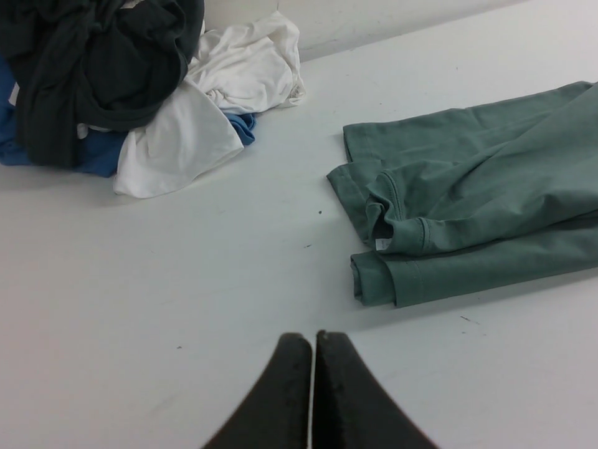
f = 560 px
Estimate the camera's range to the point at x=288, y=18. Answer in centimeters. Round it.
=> Looks like 77 cm.
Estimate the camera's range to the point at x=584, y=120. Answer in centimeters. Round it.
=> Looks like 52 cm.
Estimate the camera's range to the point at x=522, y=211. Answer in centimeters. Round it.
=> Looks like 43 cm.
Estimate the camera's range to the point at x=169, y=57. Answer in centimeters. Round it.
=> Looks like 60 cm.
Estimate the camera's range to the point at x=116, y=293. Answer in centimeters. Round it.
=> Looks like 50 cm.
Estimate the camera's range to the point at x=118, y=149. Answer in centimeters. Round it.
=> Looks like 63 cm.
